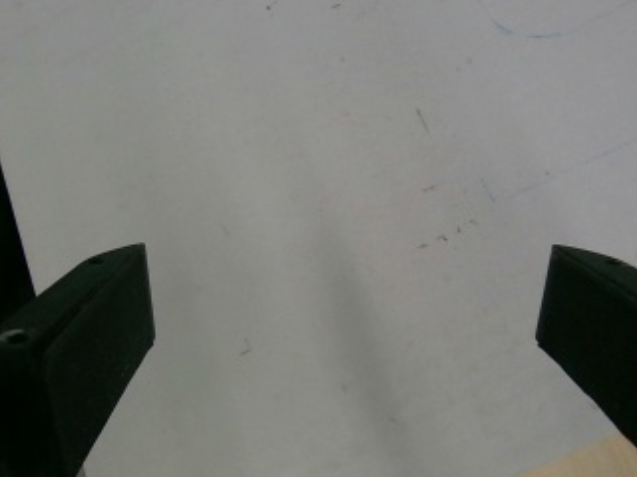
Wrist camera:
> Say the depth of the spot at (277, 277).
Around 23.0 centimetres
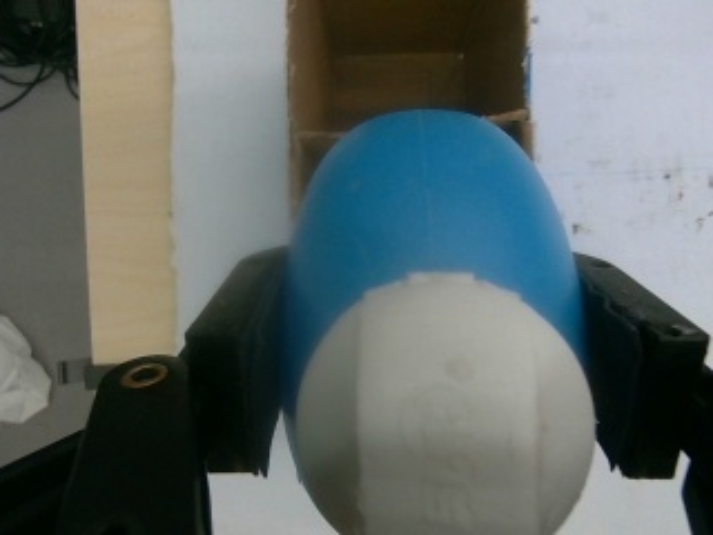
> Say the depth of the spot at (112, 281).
Around 40.3 centimetres
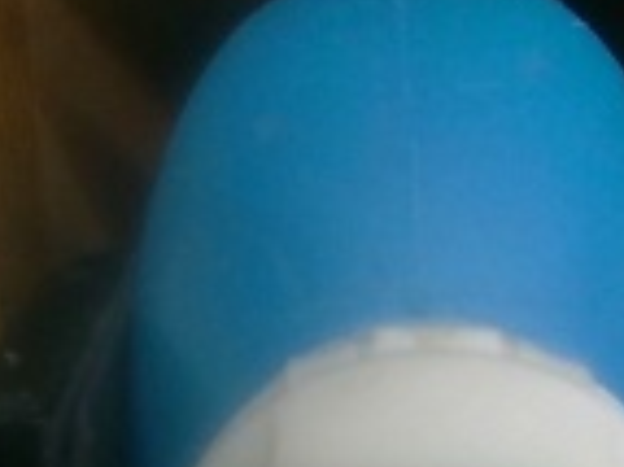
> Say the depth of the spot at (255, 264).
Around 7.9 centimetres
